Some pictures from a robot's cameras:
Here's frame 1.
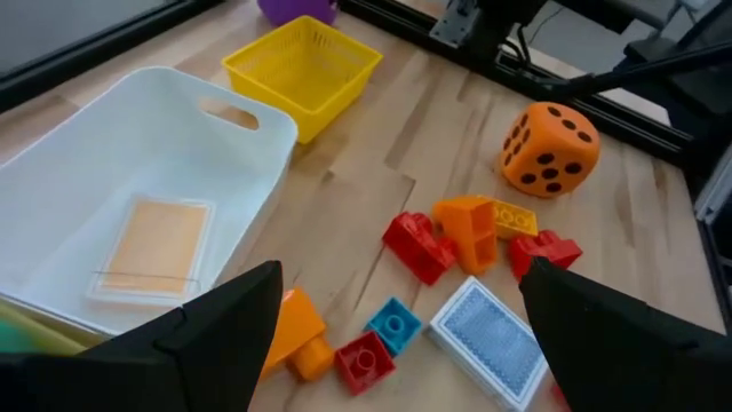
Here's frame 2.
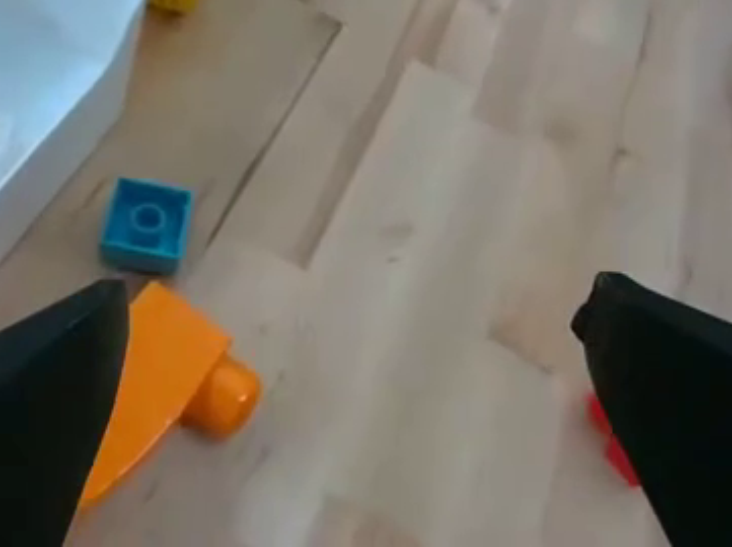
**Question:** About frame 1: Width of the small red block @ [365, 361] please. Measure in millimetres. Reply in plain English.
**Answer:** The small red block @ [365, 361] is roughly 39 millimeters across.

